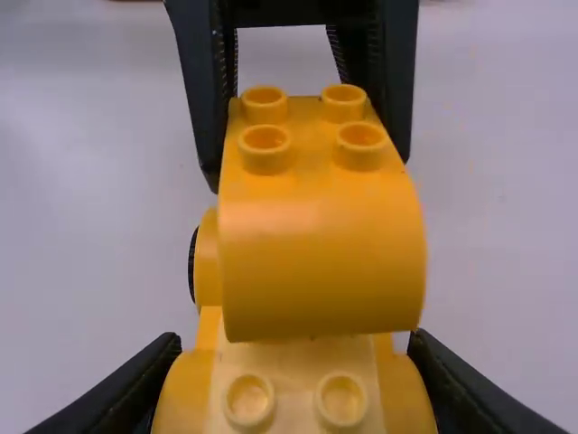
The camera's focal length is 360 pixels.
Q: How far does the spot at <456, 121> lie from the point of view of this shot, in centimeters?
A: 19.5 centimeters.
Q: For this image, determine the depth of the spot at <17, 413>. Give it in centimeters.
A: 9.8 centimeters.
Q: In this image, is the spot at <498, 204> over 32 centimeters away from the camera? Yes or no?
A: No.
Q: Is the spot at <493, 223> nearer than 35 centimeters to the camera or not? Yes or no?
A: Yes.
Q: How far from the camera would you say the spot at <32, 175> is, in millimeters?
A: 167 millimeters.
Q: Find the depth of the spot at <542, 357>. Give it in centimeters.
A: 10.8 centimeters.
